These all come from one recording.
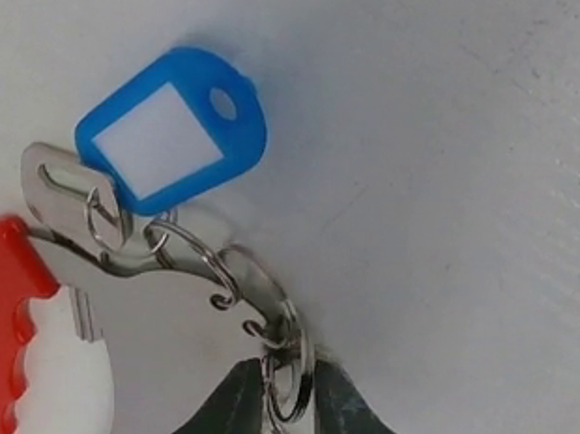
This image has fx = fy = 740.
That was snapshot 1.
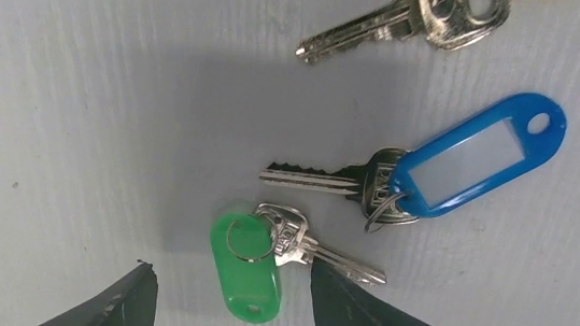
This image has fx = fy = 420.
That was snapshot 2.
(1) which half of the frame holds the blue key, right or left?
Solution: Right.
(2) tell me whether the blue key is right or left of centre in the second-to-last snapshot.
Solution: Left.
